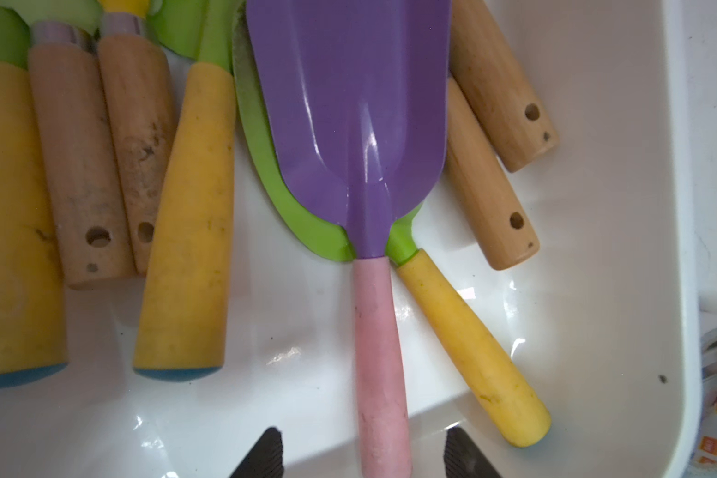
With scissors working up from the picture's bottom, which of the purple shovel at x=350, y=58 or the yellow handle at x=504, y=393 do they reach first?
the yellow handle
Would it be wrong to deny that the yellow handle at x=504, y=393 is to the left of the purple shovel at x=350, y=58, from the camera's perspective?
no
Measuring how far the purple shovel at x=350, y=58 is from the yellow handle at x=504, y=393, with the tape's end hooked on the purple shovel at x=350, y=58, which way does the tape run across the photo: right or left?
right
